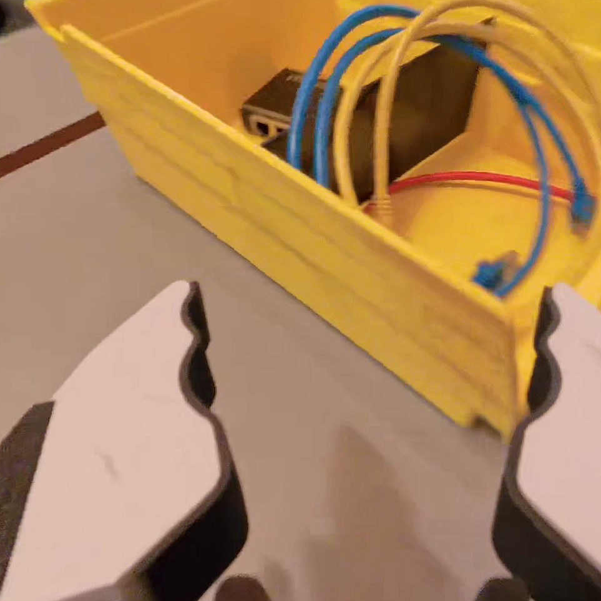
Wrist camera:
Which of the two, the point at (173, 387) or the point at (518, 151), is further from the camera? -> The point at (518, 151).
Report the depth value at the point at (176, 575). In centimetres, please. -> 6.6 cm.
What is the range offset of the point at (374, 376) behind the point at (366, 573) in centimetres? -> 5.3 cm.
